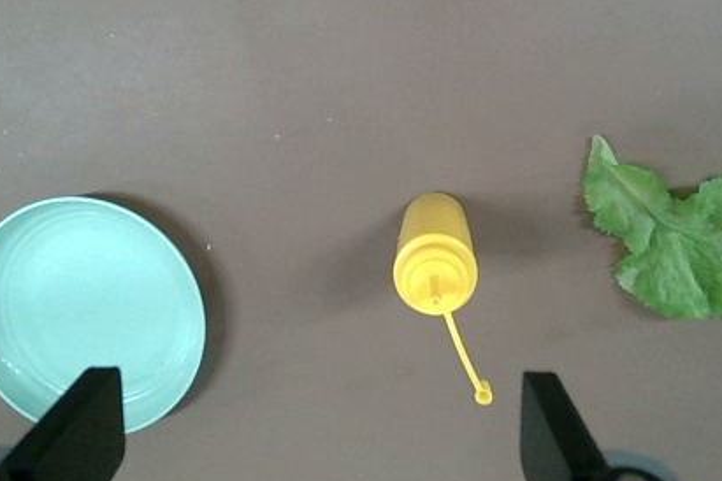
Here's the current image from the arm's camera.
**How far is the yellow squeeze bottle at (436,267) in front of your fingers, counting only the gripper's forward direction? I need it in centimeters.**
20.6 centimeters

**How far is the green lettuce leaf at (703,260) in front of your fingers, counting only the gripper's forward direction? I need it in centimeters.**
32.9 centimeters

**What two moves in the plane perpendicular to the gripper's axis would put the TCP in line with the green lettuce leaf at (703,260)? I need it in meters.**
right: 0.258 meters, down: 0.068 meters

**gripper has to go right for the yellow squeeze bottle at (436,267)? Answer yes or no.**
yes

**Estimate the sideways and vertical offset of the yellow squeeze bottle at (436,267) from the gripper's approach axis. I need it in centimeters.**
right: 4.7 centimeters, down: 3.4 centimeters

